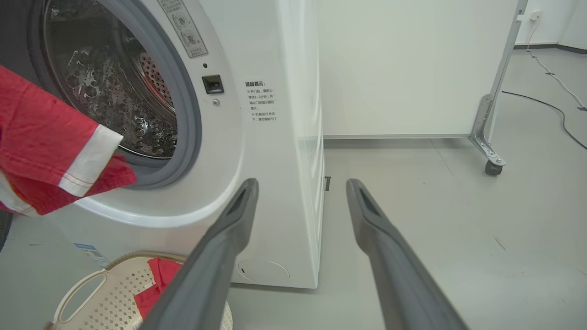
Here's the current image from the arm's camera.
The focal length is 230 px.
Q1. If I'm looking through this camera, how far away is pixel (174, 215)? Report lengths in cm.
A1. Approximately 39.6 cm.

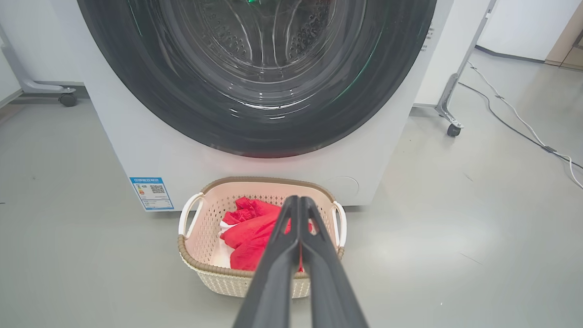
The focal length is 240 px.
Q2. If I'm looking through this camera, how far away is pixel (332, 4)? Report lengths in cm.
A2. Approximately 37.0 cm.

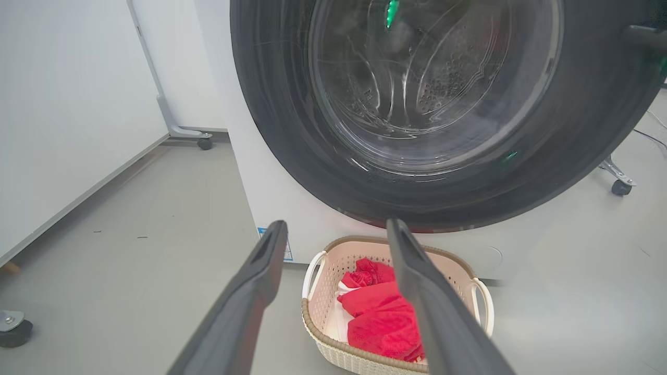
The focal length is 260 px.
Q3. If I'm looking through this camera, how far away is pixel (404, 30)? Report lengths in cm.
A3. Approximately 32.7 cm.

